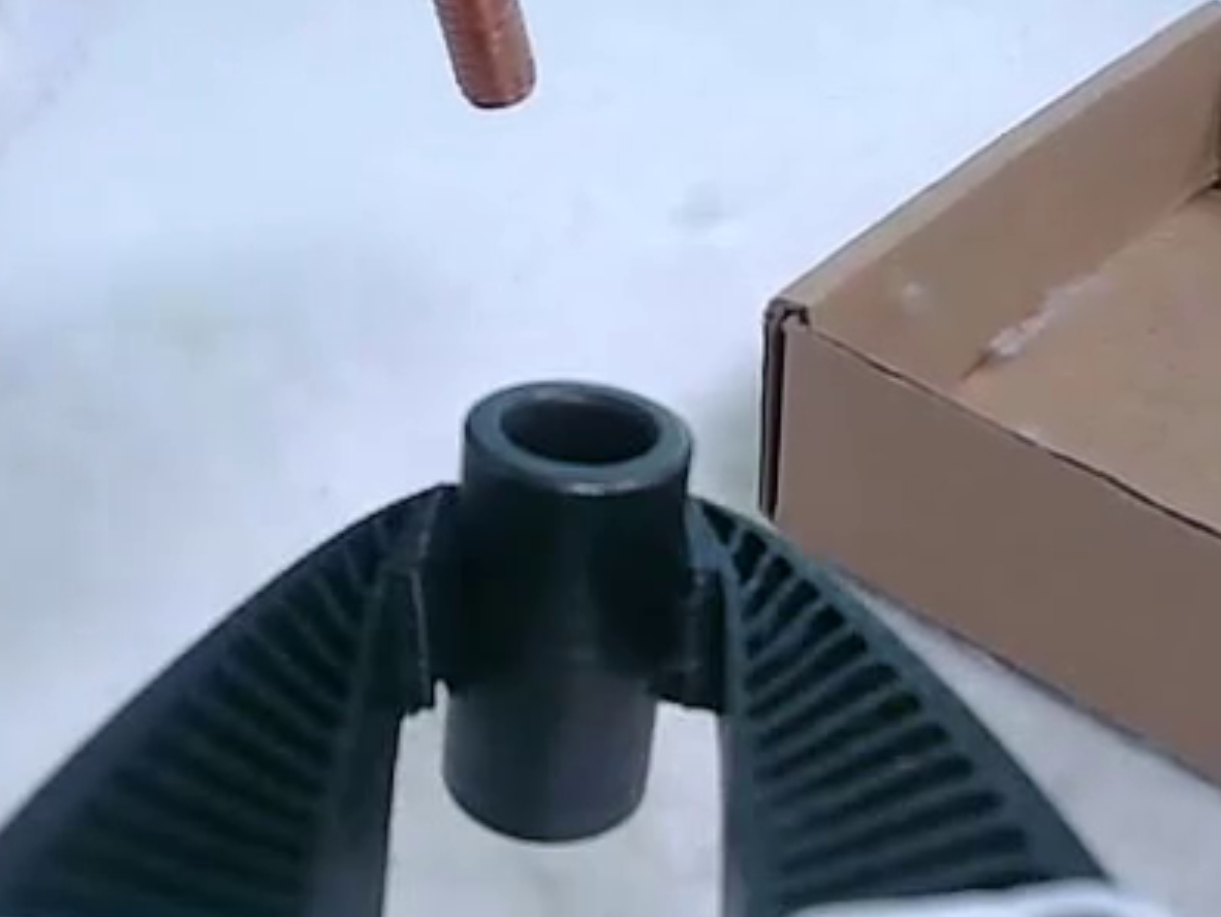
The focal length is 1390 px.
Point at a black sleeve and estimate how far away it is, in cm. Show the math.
Position in the image: (559, 583)
Edges: (534, 841), (585, 382)
Size in pixels = √((585 − 534)² + (841 − 382)²) = 462 px
Physical size ≈ 4.4 cm
Distance = focal length × physical size ÷ size in pixels = 1390 × 4.4 ÷ 462 = 13.2 cm
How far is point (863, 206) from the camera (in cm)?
31.2
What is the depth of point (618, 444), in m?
0.137
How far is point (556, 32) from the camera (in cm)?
41.5
